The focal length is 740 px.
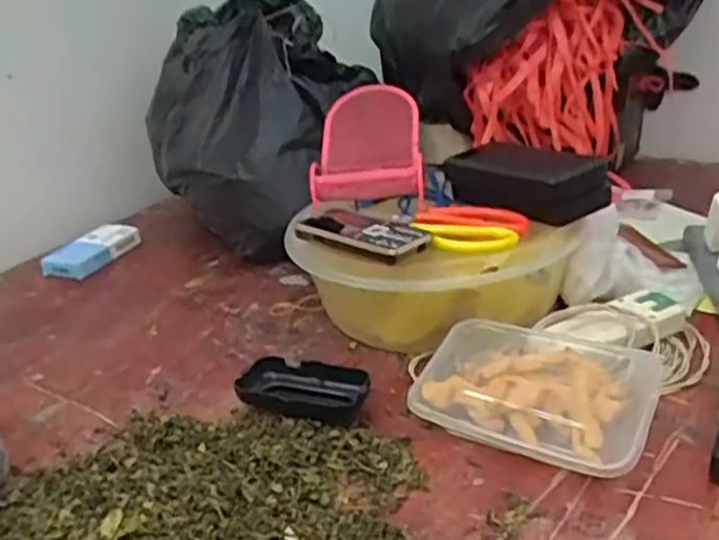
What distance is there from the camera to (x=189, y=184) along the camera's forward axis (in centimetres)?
88.8

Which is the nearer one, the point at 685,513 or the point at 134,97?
the point at 685,513

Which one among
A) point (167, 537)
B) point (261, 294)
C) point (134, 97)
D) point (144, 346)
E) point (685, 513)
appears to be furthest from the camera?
point (134, 97)

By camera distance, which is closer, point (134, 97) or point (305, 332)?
point (305, 332)

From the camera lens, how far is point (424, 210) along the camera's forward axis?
0.711 meters

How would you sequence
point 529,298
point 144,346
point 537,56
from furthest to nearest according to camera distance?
point 537,56 → point 144,346 → point 529,298

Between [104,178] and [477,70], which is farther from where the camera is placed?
[104,178]

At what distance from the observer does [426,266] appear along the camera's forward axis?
24.16 inches

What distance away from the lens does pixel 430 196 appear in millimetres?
794

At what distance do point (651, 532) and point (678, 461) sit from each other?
7.7cm

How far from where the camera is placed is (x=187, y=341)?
28.64 inches

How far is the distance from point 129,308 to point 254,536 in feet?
1.416

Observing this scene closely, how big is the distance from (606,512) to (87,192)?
5.255ft

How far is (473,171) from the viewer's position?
2.304 feet

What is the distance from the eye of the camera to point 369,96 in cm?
81.6

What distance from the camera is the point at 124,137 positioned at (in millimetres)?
1773

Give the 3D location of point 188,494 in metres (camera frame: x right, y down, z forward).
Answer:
(-0.107, 0.141, 0.467)

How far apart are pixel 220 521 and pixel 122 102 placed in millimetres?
1512

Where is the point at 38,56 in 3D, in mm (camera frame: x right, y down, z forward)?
(-749, -498, 1736)

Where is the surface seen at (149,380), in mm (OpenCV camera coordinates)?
(-190, 100, 674)

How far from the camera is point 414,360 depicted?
2.164ft

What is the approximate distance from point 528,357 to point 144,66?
1408 millimetres

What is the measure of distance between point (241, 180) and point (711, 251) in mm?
488
